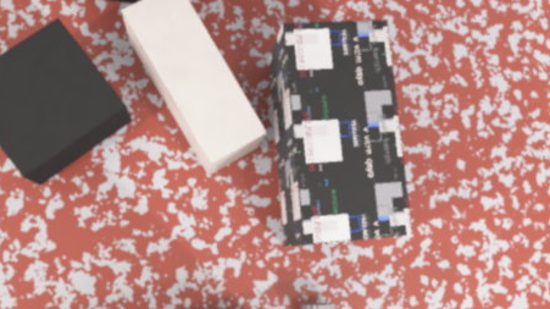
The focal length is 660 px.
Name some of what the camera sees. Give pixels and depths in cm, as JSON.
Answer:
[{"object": "box", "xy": [338, 133], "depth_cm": 40.3}, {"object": "block", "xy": [193, 78], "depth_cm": 41.5}]

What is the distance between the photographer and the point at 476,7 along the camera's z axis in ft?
1.690

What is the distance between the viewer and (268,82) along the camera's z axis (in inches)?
19.07

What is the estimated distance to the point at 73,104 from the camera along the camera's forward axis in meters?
0.416

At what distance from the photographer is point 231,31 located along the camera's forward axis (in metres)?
0.487

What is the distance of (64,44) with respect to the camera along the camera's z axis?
421 millimetres

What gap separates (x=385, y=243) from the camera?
47.7cm

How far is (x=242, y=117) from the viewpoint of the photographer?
0.415 meters

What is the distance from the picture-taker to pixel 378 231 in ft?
1.301
